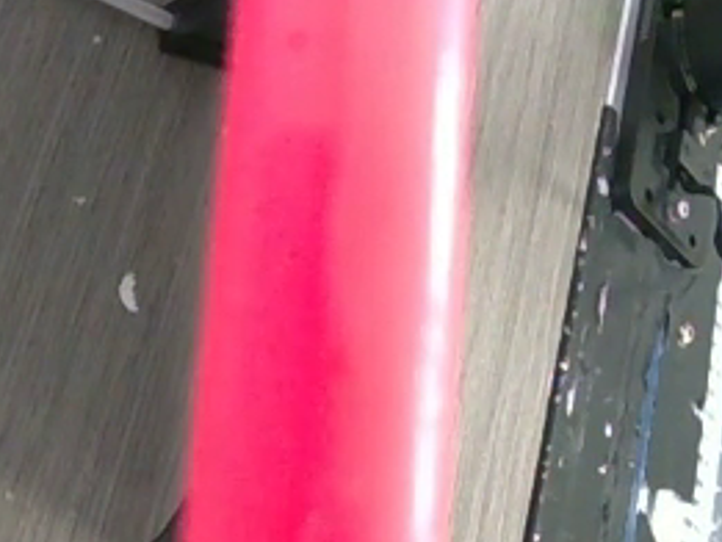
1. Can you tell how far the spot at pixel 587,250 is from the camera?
492 mm.
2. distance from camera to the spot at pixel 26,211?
It's 294 mm away.
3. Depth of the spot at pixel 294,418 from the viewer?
The spot at pixel 294,418 sits about 52 mm away.
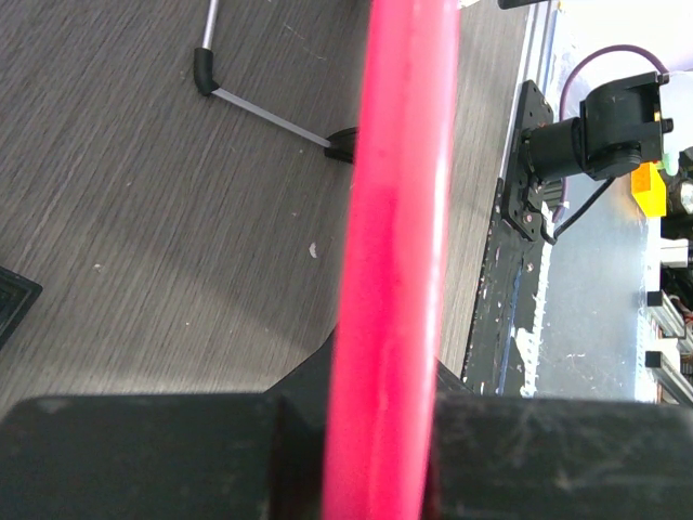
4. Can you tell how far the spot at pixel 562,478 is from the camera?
30 mm.
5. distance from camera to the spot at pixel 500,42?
It's 542 mm away.
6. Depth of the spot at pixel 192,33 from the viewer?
The spot at pixel 192,33 sits about 277 mm away.
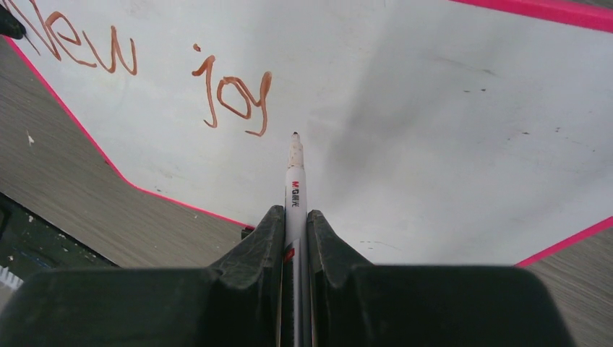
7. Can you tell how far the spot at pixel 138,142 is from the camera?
288 mm.
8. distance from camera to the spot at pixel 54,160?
It's 440 mm away.
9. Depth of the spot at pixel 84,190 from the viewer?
The spot at pixel 84,190 sits about 438 mm away.
